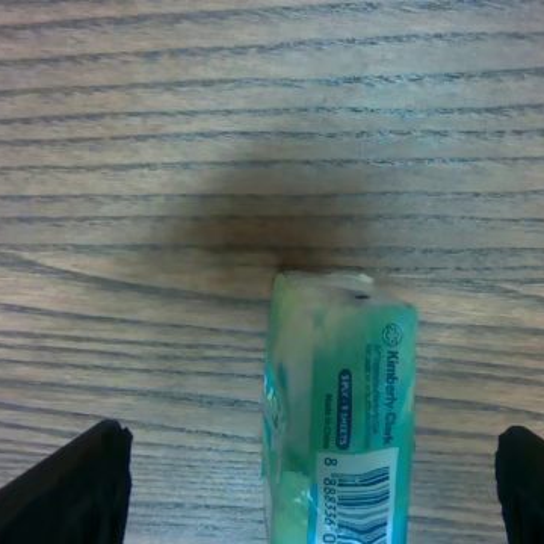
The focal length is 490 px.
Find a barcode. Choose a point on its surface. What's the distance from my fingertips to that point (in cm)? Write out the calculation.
Where the fingertips would meet: at (325, 449), depth ≈ 9.5 cm
Barcode: at (355, 485), depth ≈ 7.8 cm
Ahead = object depth - fingertip depth = 7.8 - 9.5 = -1.7 cm
Right of the fingertips ≈ 0.5 cm
Down from the fingertips ≈ 0.0 cm
Distance = √(ahead² + right² + down²) = √((-1.7)² + 0.5² + 0.0²) = 1.8 cm
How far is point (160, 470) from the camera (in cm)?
14.5
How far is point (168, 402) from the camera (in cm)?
14.3
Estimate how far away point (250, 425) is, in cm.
14.4
